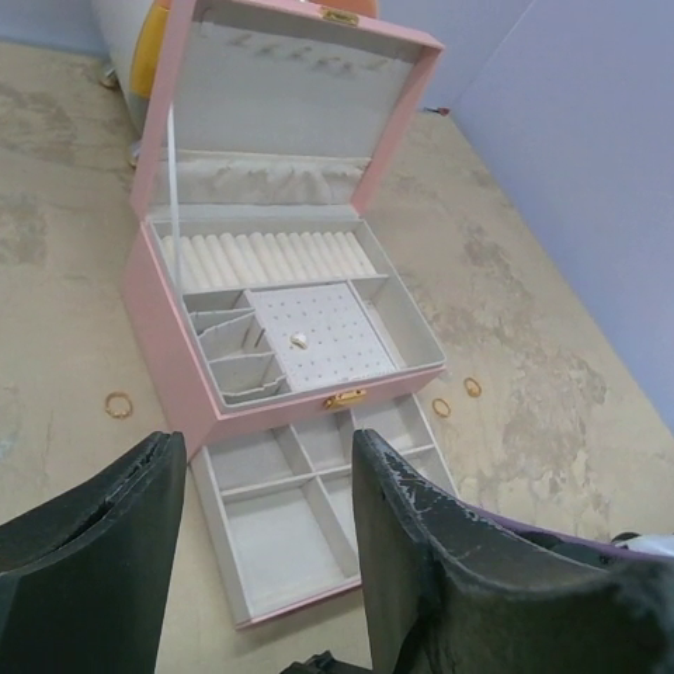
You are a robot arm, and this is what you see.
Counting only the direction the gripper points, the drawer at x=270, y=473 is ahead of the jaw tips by 161 millimeters.
